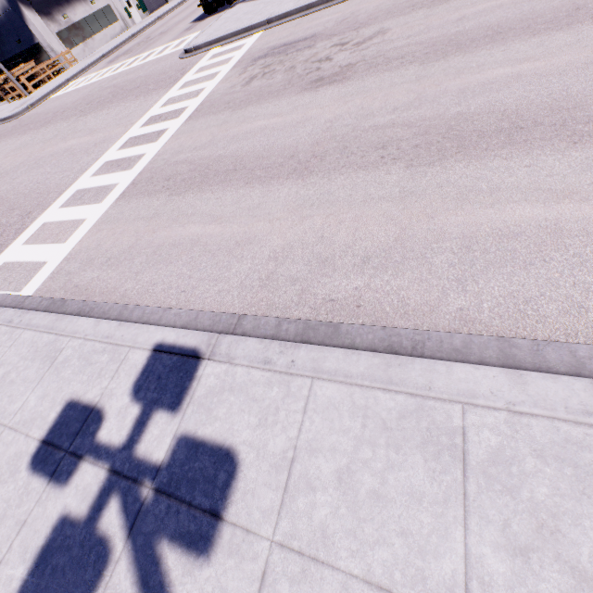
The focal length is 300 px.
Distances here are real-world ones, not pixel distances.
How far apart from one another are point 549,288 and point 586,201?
1320mm

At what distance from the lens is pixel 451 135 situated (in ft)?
15.5

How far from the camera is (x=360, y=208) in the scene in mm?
4395

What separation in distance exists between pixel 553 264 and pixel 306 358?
268 centimetres

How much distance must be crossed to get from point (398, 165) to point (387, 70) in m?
3.84

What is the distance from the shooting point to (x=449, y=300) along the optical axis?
3127 mm

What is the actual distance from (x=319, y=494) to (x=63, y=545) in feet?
7.81

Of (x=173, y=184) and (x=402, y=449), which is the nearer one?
(x=402, y=449)

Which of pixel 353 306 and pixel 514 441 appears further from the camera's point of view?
pixel 353 306

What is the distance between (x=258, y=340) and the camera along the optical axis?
10.6ft

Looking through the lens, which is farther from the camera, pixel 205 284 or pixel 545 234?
pixel 205 284

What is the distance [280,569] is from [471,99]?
6910 mm

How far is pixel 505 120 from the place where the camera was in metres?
4.54

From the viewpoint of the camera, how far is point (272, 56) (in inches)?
411

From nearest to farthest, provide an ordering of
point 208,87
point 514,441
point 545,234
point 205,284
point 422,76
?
1. point 514,441
2. point 545,234
3. point 205,284
4. point 422,76
5. point 208,87

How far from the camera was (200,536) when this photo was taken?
2.34 metres

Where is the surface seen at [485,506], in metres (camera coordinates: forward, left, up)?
(1.94, -1.24, -1.37)

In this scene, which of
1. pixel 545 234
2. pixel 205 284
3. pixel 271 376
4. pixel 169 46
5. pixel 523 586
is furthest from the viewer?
pixel 169 46

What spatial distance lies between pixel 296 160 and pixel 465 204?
327cm

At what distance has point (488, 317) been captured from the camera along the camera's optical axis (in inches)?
114

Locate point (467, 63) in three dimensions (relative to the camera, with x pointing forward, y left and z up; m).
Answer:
(5.91, -3.41, 4.65)

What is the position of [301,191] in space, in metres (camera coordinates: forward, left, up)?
(5.13, -0.09, 1.82)

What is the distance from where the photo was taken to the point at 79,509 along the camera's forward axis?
2.78 meters
